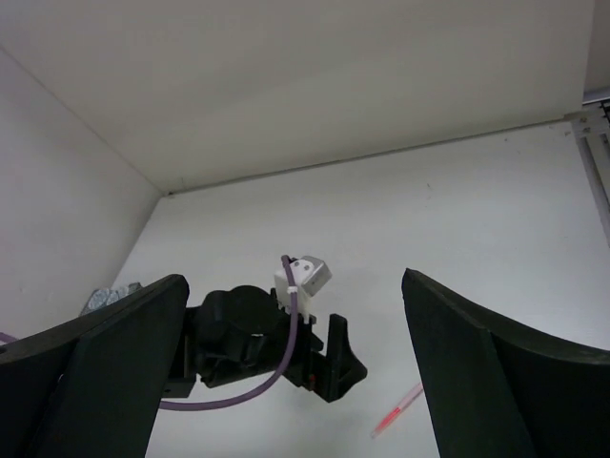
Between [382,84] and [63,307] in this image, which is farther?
[63,307]

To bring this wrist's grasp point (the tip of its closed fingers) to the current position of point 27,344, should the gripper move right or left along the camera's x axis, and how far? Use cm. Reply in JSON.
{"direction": "left", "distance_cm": 5.7}

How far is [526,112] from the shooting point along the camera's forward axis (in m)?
0.73

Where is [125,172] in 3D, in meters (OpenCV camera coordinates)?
(-0.552, -0.181, 1.139)

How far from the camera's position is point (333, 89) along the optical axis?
0.79 metres

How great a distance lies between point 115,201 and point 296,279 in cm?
87.5

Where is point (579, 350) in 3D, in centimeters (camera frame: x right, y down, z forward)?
(5.0, 2.2, 6.8)

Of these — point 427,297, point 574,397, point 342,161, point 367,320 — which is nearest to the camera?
point 574,397

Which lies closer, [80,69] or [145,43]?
[145,43]

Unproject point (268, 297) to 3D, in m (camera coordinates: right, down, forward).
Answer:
(-0.039, 0.066, 0.380)

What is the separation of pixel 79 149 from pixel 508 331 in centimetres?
117.5

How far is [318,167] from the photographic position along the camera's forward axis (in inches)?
37.19

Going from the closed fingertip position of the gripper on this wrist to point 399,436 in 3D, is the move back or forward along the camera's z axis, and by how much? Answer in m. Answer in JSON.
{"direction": "forward", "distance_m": 0.362}

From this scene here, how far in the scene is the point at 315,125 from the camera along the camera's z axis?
87.3 cm

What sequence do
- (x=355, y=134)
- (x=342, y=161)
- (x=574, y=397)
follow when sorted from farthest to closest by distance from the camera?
(x=342, y=161)
(x=355, y=134)
(x=574, y=397)

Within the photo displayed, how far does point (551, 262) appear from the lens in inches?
22.22

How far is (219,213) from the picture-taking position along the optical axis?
1.00 m

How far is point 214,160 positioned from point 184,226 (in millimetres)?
201

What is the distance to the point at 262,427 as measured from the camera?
599 millimetres

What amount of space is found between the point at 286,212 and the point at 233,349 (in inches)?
21.92

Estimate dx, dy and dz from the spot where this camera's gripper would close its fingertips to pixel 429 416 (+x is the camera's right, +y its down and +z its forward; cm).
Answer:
(17.2, 23.3, 36.1)

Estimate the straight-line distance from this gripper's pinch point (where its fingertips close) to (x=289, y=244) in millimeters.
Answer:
676

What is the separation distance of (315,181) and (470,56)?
1.355ft

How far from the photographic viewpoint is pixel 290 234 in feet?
2.76

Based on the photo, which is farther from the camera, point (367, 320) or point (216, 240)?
point (216, 240)

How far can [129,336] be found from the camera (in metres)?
0.11

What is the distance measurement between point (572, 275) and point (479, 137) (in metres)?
0.35
